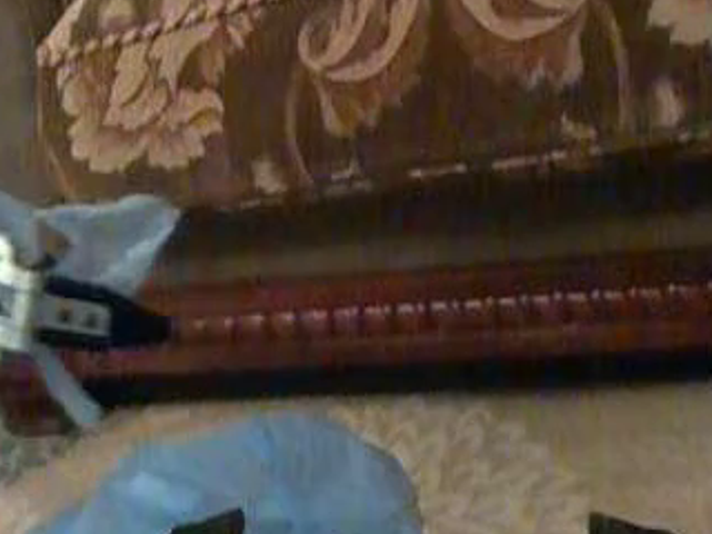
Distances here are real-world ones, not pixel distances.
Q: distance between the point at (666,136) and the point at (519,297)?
Approx. 22.5 cm.
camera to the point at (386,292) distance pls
Approx. 86.6 cm.
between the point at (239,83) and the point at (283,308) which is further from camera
The point at (283,308).
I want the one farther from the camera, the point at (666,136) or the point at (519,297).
The point at (519,297).
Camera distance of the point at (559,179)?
Approx. 78.4 cm.
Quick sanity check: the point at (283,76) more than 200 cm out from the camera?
Nope.
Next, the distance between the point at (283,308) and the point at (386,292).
Approx. 13.1 cm.
